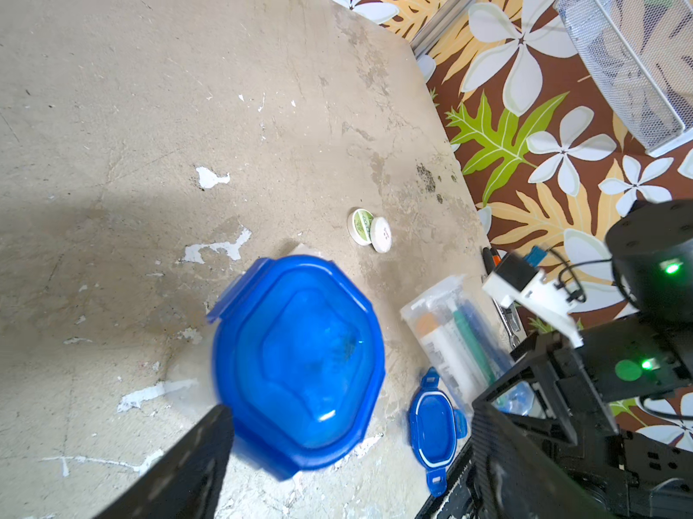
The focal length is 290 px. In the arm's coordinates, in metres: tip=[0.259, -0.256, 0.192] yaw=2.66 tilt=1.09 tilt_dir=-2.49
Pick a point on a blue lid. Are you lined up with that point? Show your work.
Blue lid: at (300, 354)
Spot straight below the gripper: (304, 419)
Error right in the picture ≈ -0.004 m
Error up in the picture ≈ 0.024 m
Picture right, in the arm's axes = (cos(yaw), sin(yaw)) = (cos(2.66), sin(2.66)) = (-0.886, 0.463)
Picture up, in the arm's axes = (-sin(yaw), cos(yaw)) = (-0.463, -0.886)
Move = error right × picture right + error up × picture up = -0.004 × (-0.886, 0.463) + 0.024 × (-0.463, -0.886) = (-0.008, -0.023) m
Target = tip + move = (0.259, -0.256) + (-0.008, -0.023) = (0.251, -0.279) m
Distance to move = √((-0.008)² + (-0.023)²) = 0.024 m
Lined up (within 0.02 m)? 0.024 ≥ 0.02, so no
